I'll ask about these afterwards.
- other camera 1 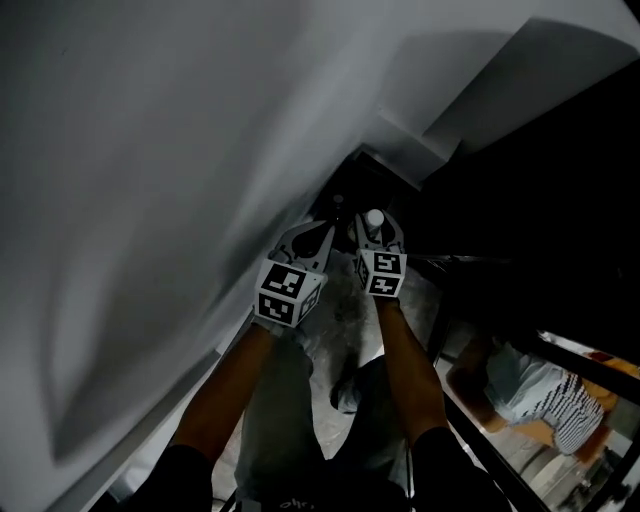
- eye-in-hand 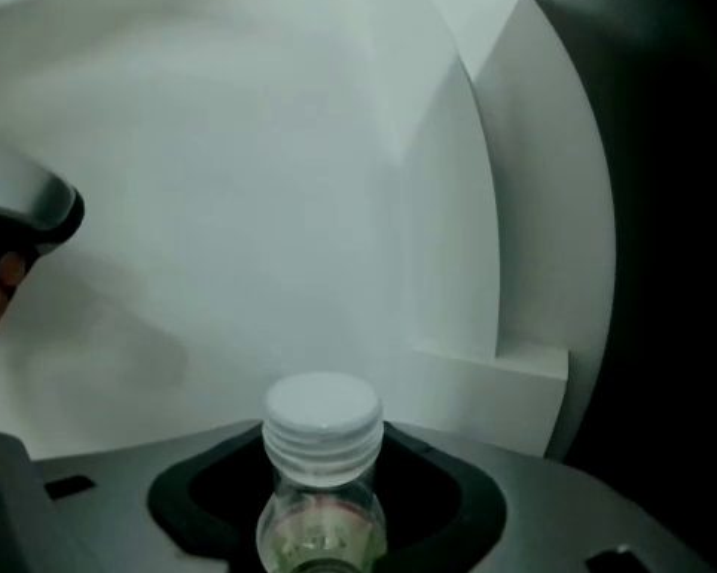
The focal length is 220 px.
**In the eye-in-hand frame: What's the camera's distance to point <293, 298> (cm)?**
24.5

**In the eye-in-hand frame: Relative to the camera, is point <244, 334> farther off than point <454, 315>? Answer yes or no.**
No

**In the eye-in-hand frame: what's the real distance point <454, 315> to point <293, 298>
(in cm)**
24.7

